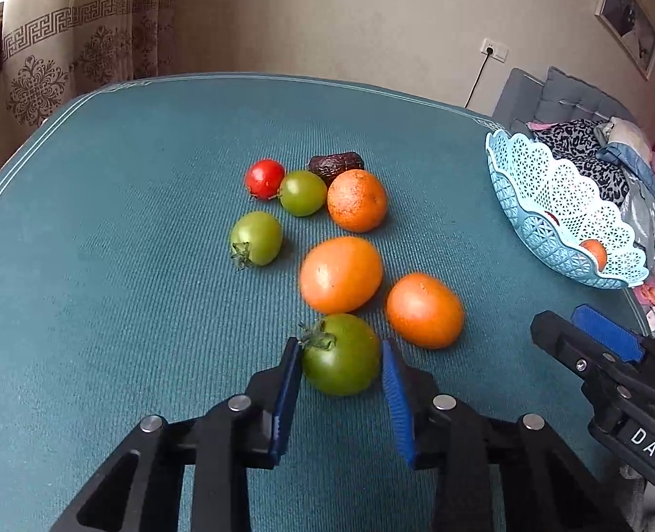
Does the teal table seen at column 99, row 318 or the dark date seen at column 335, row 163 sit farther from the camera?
dark date
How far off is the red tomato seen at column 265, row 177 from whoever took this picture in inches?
7.3
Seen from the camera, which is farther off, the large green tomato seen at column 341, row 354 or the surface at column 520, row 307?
surface at column 520, row 307
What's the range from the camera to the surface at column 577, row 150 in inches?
41.8
